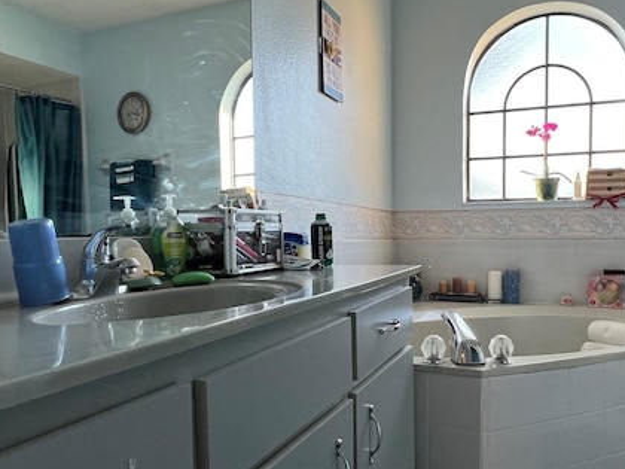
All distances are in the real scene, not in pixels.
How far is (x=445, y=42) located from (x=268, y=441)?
2.77 meters

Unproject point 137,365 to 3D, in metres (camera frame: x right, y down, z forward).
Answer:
(-0.18, 0.14, 0.53)

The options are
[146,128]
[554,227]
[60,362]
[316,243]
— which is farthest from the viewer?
[554,227]

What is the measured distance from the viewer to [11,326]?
2.33 ft

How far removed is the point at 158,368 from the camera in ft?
1.92

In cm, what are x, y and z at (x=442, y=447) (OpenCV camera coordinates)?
(42, 68, 149)

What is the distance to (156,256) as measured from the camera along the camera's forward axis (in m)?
1.32

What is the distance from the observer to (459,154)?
2.88 meters

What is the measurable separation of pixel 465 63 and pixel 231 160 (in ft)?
6.24

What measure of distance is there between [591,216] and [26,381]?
2.75 m

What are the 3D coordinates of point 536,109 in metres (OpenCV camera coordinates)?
(1.34, -0.75, 2.81)

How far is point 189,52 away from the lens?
4.88 ft

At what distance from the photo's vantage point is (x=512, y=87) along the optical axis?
2.87 metres

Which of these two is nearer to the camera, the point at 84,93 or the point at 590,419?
the point at 84,93

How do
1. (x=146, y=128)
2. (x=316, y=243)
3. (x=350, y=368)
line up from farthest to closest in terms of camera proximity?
1. (x=316, y=243)
2. (x=146, y=128)
3. (x=350, y=368)

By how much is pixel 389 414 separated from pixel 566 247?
183 cm

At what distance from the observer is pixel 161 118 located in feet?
4.62

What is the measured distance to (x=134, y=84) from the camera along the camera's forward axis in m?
1.32

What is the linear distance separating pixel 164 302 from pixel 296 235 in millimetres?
605

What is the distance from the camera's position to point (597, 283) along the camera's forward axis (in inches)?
96.4

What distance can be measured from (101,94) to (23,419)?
0.95 metres

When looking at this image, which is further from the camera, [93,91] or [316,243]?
[316,243]

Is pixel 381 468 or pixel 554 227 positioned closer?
pixel 381 468
